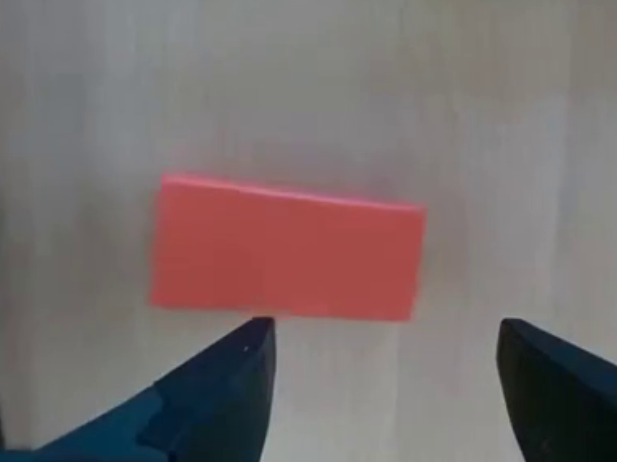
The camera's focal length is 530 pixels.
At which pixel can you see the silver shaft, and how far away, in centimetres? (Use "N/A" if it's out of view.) N/A
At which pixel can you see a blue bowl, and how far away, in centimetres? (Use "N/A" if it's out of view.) N/A
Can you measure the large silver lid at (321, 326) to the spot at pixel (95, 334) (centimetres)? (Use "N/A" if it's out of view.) N/A
